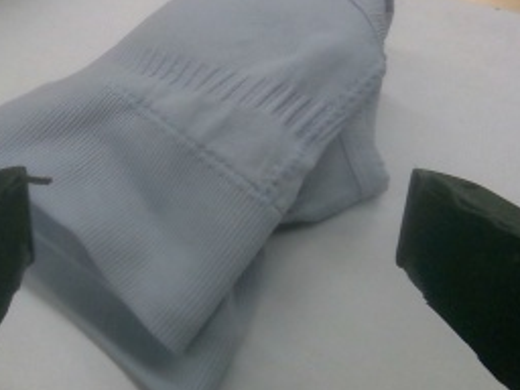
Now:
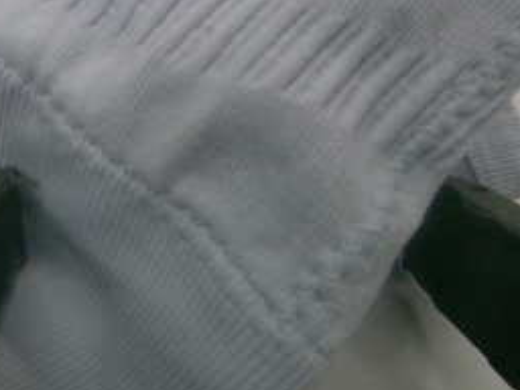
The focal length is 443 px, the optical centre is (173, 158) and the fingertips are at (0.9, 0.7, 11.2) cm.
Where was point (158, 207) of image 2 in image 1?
[199, 153]
